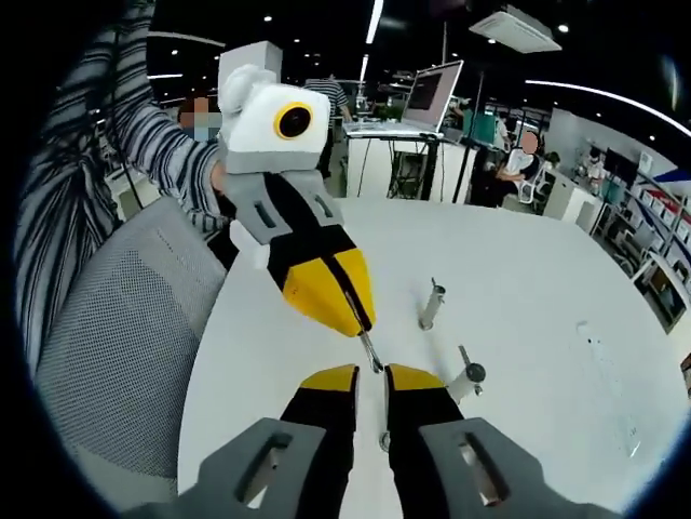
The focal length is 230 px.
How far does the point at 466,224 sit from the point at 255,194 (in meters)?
0.479

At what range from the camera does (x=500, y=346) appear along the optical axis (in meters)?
0.238

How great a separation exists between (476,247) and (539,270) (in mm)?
154

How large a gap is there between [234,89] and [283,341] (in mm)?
248

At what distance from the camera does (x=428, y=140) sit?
53.2 centimetres

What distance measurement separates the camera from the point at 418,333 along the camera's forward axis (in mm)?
258

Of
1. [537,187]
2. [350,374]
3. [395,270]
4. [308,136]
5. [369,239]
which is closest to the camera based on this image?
[350,374]

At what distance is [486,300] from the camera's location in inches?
11.93

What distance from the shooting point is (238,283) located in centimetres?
30.4

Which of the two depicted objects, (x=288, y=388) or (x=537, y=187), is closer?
(x=288, y=388)

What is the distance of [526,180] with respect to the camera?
5.940 ft

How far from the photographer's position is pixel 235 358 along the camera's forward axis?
0.213m

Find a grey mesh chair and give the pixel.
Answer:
(120, 324)

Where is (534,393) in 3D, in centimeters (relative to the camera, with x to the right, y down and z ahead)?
(21.0, 15.4, 18.0)

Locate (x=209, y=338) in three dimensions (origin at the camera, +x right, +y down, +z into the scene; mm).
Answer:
(-185, 92, 226)

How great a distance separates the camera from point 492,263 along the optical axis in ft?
1.236

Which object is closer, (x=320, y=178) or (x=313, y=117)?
(x=313, y=117)

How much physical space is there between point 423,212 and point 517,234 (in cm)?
25.9

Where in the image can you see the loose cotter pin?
(370, 351)
